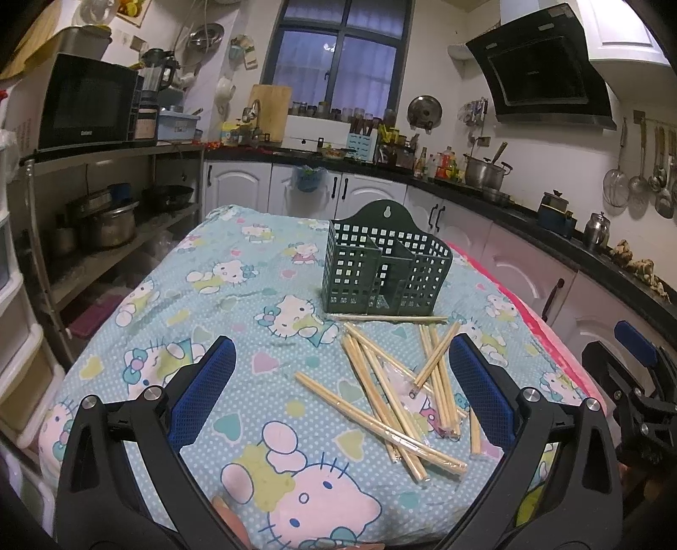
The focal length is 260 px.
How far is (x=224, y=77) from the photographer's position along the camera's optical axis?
1.337m

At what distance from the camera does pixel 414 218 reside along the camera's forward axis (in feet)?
4.656

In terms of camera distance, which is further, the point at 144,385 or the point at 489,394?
the point at 144,385

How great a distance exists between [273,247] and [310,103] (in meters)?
1.789

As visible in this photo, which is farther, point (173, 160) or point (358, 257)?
point (173, 160)

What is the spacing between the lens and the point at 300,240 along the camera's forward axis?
62.1 cm

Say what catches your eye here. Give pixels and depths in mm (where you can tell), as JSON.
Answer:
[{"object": "microwave", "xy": [86, 103]}, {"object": "metal shelf", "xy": [114, 154]}, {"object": "green holder", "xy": [383, 270], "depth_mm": 357}, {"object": "hood", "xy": [546, 85]}, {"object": "table", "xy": [177, 305], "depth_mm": 311}, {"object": "black counter", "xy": [550, 230]}]

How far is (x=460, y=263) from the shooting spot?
0.654m

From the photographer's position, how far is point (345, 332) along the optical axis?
33.4cm

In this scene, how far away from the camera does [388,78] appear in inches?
69.10

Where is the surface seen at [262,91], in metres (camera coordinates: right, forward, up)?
(-0.567, 1.577, 1.347)

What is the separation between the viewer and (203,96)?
131.6 centimetres

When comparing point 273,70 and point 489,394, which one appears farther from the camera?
point 273,70

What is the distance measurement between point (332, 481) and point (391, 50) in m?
2.583

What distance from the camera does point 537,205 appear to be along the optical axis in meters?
1.068

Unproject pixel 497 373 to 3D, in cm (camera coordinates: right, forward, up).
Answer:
(5.7, 7.6, -3.7)

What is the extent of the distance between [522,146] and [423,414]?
1.629m

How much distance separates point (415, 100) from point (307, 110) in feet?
2.839
